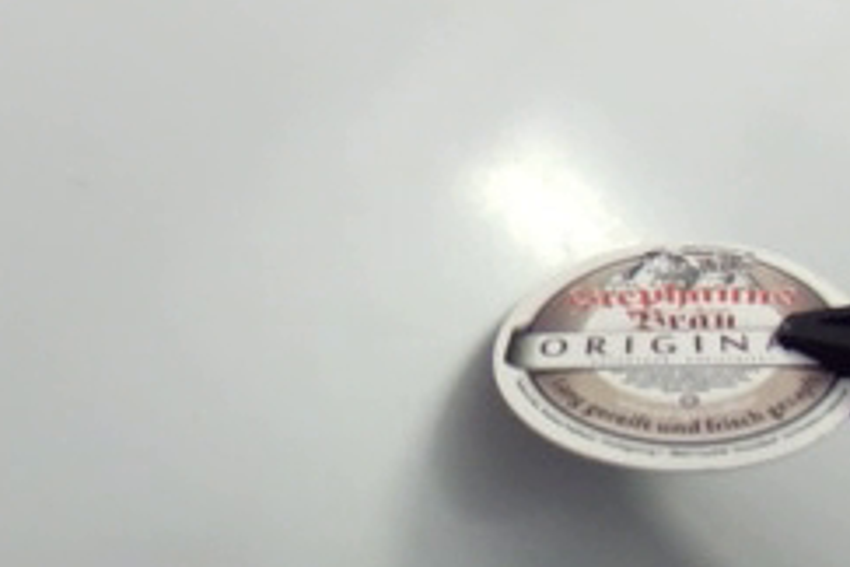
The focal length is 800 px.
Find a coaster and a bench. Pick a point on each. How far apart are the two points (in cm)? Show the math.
Coaster: at (669, 372), depth ≈ 19.3 cm
Bench: at (71, 173), depth ≈ 21.4 cm
Offset across the image ≈ 17.9 cm
Depth offset = 21.4 − 19.3 = 2.1 cm
Total distance = √(offset across the image² + depth offset²) = √(17.9² + 2.1²) = 18.0 cm
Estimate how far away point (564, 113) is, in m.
0.27
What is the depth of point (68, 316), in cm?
20.6
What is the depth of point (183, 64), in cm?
23.1
